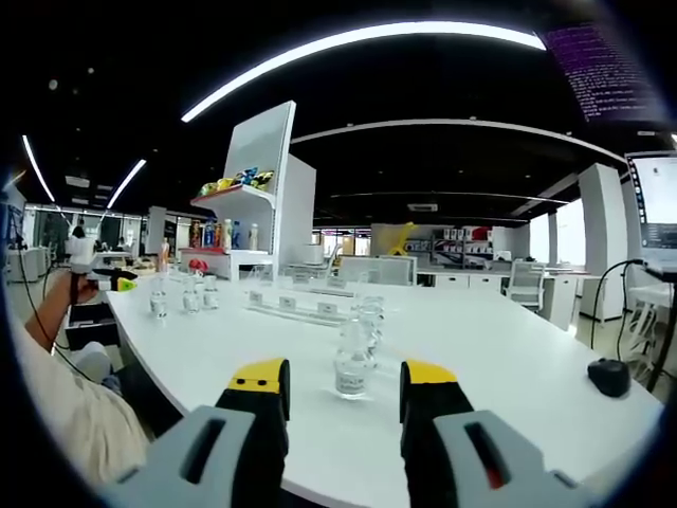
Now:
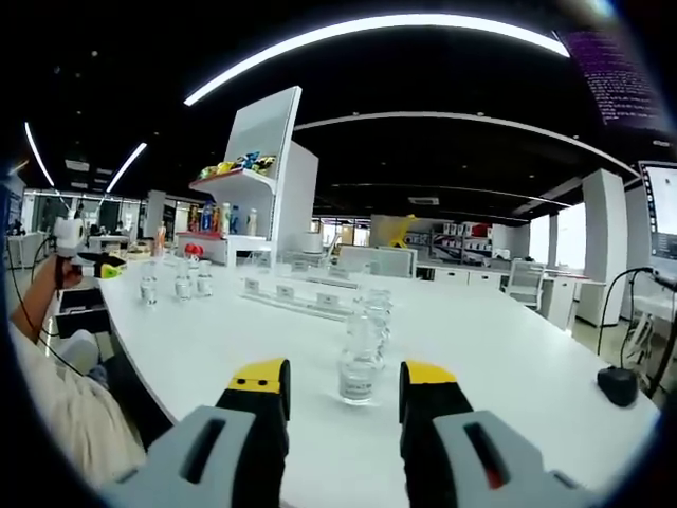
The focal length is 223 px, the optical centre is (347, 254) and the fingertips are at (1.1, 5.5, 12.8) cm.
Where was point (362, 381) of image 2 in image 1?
[354, 376]
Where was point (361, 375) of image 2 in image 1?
[354, 371]
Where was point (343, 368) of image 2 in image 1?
[338, 367]
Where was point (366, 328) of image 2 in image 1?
[357, 329]
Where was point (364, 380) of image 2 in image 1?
[356, 375]
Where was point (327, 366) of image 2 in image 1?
[326, 368]
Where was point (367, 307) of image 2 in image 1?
[361, 312]
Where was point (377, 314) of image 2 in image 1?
[368, 318]
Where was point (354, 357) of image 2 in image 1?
[350, 357]
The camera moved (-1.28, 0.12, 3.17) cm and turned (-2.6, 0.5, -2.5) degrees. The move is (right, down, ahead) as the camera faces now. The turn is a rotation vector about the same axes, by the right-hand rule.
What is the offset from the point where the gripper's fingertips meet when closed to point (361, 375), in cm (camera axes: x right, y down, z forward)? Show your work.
In image 1: (354, 371)
Lens distortion: noticeable, but triangulation still works here
Without the rotation = (354, 371) rotated by (2.6, -0.5, 2.5) degrees = (347, 359)
Disparity in y = 359 - 375 = -16 px
Pixels from centre = 359 - 254 = 105 px
Depth = (focal length * move down - pixels from centre * move ahead) / disparity = (223 * 0.12 - 105 * 3.17) / (-16) = (26.76 - 332.85) / (-16) = -306.09 / (-16) = 19.1 cm
Right of the camera: about 1.3 cm
Down from the camera: about 11.6 cm
From the fingertips = (right, down, depth) - fingertips = (1.3, 11.6, 19.1) - (1.1, 5.5, 12.8) = (0.2, 6.1, 6.3) cm
Between the fingers? no
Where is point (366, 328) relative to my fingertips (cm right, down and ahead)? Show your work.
In image 1: (357, 329)
Lens distortion: too large to triangulate
Depth: about 19.7 cm
Right of the camera: about 1.7 cm
Down from the camera: about 6.8 cm
From the fingertips = (right, down, depth) - fingertips = (1.7, 6.8, 19.7) - (1.1, 5.5, 12.8) = (0.6, 1.3, 6.9) cm
Between the fingers? no
